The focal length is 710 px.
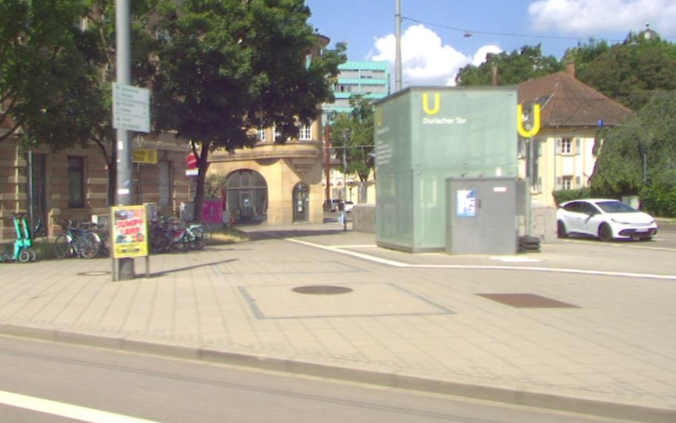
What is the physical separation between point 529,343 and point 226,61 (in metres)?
21.1

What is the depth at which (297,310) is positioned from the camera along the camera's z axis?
914 centimetres

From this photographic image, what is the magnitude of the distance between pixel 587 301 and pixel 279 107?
23.8 metres

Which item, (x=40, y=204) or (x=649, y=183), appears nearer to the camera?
(x=40, y=204)

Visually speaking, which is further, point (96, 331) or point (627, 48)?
point (627, 48)

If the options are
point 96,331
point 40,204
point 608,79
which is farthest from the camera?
point 608,79

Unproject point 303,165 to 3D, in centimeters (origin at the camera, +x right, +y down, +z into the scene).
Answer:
(-249, -302, 4904)

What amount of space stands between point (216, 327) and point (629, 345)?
421 centimetres

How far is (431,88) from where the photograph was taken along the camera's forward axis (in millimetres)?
18908

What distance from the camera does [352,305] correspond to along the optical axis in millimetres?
9546

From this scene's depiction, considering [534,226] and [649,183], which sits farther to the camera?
[649,183]

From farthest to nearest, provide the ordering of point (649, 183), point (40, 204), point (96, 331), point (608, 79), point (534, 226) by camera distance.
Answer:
point (608, 79), point (649, 183), point (40, 204), point (534, 226), point (96, 331)

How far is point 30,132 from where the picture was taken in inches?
910

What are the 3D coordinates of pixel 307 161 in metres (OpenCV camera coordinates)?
(-2.18, -3.31, 49.09)

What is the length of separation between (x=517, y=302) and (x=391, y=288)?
1.91 meters

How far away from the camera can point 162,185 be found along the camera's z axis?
37576 mm

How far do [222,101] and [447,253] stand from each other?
1172 cm

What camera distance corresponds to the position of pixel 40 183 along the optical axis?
29571mm

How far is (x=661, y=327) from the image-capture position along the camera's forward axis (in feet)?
28.4

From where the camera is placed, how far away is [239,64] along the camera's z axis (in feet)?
86.3

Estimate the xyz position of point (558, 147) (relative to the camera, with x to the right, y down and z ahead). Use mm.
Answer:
(18559, -5270, 65490)

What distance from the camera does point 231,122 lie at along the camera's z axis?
2832 cm

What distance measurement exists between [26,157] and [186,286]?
20.6 metres
